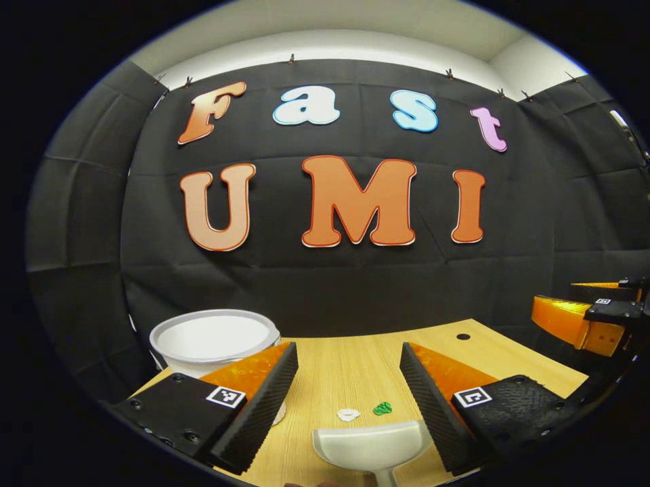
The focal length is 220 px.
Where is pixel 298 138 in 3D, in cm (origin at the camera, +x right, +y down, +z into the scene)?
(-10.4, -42.3, 67.5)

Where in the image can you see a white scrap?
(347, 414)

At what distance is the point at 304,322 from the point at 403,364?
0.647m

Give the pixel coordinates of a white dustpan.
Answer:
(369, 444)

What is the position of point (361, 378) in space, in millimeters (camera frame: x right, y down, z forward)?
(86, 410, 461)

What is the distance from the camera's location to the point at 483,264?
68.3 centimetres

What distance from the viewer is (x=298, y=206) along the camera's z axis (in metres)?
0.687

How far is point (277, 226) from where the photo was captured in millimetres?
693

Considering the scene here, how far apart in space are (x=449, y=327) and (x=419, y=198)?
1.850 feet

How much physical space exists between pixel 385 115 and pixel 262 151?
0.491 metres

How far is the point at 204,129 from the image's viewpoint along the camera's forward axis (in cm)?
67.8

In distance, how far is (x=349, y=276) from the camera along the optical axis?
27.54 inches

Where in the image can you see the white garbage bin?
[212,340]

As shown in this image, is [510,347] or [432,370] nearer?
[432,370]

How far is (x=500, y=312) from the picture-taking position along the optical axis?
678 millimetres

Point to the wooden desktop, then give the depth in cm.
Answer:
(347, 379), 46.4 cm

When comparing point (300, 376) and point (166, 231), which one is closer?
point (300, 376)

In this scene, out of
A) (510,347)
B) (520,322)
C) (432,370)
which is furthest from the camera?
(520,322)

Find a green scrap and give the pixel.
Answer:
[382,408]

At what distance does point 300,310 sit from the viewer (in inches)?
28.09

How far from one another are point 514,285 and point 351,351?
2.631 feet

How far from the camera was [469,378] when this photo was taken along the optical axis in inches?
2.56
